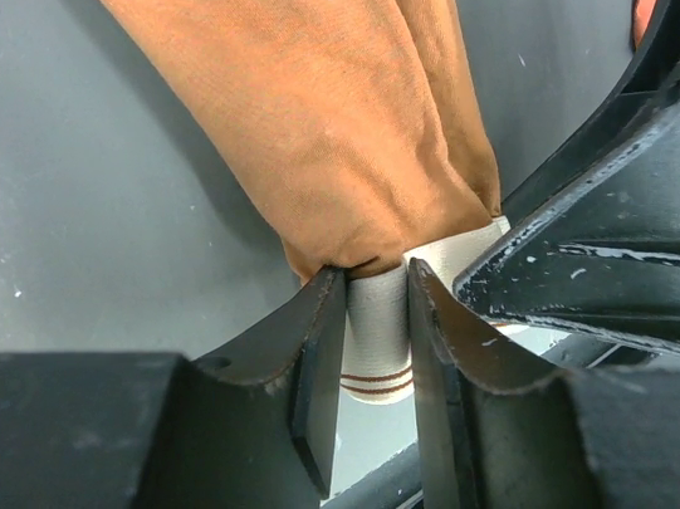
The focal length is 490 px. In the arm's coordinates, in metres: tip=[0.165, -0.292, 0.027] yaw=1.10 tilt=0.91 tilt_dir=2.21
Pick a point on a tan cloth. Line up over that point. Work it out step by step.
Tan cloth: at (299, 24)
Where the gripper would land: (375, 271)
Error right in the picture: about -0.026 m
Error up in the picture: about 0.069 m
Picture right, in the arm's axes = (cos(yaw), sin(yaw)) = (cos(1.10), sin(1.10)) = (0.454, 0.891)
Picture up, in the arm's axes = (-sin(yaw), cos(yaw)) = (-0.891, 0.454)
Move = error right * picture right + error up * picture up = -0.026 * (0.454, 0.891) + 0.069 * (-0.891, 0.454) = (-0.073, 0.008) m
Goal = tip + move = (0.165, -0.292) + (-0.073, 0.008) = (0.092, -0.284) m
Length of the move = sqrt((-0.073)^2 + 0.008^2) = 0.073 m
Already lined up (within 0.02 m)? 0.073 >= 0.02, so no
